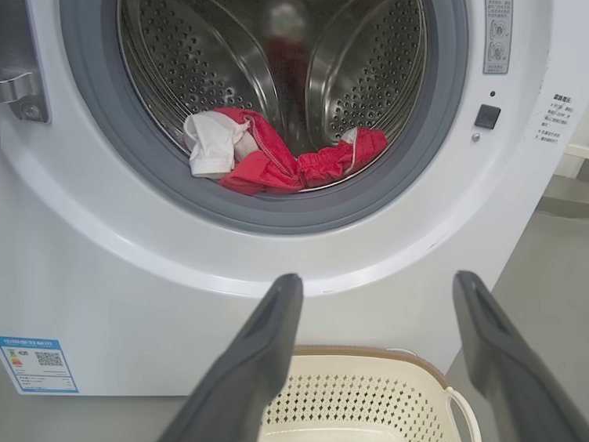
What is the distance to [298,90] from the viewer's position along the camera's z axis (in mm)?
701

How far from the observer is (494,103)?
352mm

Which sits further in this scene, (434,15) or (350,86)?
(350,86)

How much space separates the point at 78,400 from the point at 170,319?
0.751ft

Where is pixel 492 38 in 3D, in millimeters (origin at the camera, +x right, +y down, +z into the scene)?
(176, -166, 323)

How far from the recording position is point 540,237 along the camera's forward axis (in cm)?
113.8

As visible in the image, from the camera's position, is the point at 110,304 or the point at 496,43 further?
the point at 110,304

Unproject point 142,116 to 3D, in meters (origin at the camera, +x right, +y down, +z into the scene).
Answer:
(-0.142, -0.099, 0.411)

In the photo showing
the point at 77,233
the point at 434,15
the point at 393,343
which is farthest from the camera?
the point at 393,343

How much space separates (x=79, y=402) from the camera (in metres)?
0.57

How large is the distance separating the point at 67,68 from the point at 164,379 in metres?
0.38

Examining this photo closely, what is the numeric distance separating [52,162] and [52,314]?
180 millimetres

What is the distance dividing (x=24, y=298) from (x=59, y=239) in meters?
0.10

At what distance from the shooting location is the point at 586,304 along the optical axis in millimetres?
856

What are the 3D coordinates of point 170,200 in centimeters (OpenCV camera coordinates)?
(-12.0, -1.9, 41.5)

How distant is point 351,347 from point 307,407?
0.12 metres

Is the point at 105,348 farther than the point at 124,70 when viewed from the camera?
Yes

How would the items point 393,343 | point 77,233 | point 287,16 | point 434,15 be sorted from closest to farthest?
point 434,15, point 77,233, point 393,343, point 287,16

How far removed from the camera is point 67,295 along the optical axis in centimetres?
45.3

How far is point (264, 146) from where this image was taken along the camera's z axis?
0.49 m

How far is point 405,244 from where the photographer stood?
0.44 meters

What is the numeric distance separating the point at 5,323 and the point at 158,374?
0.571 ft

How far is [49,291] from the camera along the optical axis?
0.45 m
